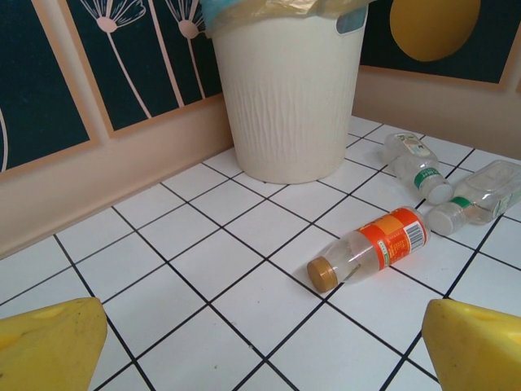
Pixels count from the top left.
The gold-capped bottle seen at (x=370, y=249) lies ahead of the gripper tips, along the gripper axis, by 24.4cm.
The side of the gripper that the gold-capped bottle seen at (x=370, y=249) is on is the right.
